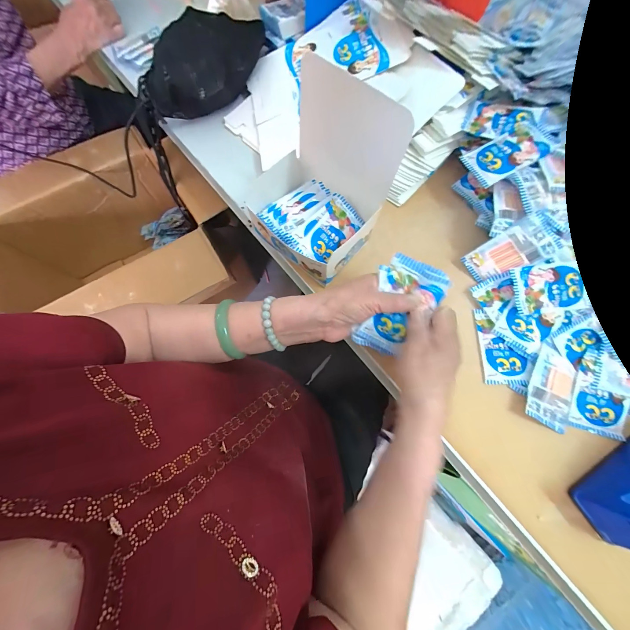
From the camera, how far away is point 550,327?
356 mm

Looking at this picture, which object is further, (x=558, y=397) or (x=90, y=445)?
(x=558, y=397)

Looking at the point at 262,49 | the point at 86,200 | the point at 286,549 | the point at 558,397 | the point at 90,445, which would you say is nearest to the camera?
the point at 90,445

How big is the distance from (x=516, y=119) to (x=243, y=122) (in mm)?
437

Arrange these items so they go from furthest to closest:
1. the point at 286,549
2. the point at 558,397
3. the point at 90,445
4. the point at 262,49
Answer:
the point at 262,49, the point at 558,397, the point at 286,549, the point at 90,445

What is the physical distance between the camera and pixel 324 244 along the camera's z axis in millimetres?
361

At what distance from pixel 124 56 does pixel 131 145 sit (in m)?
0.155

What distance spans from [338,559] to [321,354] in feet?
1.221

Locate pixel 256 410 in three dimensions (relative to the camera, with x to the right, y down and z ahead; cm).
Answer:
(-7.2, 11.7, 32.8)

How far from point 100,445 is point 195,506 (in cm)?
7.9

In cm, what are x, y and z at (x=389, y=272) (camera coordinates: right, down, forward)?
(8.8, -5.0, 31.5)

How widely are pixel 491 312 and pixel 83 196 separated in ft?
2.828

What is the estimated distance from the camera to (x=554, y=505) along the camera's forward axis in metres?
0.314

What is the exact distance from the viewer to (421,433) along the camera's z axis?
0.241m

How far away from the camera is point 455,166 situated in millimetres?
452

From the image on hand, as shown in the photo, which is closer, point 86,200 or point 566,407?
point 566,407

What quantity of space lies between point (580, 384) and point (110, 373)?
52.8 centimetres

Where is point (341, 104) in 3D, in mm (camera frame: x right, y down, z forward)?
(28, -223, 282)

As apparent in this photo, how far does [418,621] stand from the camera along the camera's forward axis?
575 mm

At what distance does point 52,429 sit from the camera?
0.544 feet

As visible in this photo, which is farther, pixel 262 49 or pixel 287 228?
pixel 262 49

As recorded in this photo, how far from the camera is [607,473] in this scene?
307 mm

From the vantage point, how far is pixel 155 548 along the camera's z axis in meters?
0.164
